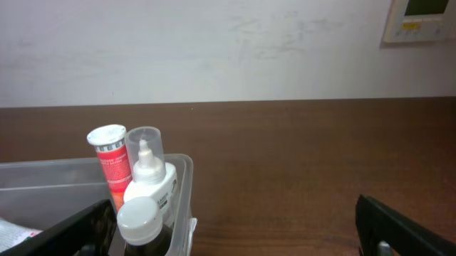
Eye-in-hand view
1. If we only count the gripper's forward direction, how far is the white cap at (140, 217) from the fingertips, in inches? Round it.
2 in
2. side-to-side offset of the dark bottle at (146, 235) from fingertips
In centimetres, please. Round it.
Left: 6 cm
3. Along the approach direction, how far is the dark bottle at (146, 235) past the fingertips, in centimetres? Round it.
4 cm
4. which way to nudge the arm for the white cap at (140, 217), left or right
Left
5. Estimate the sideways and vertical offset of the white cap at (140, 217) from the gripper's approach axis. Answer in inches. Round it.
Left: 2 in and down: 2 in
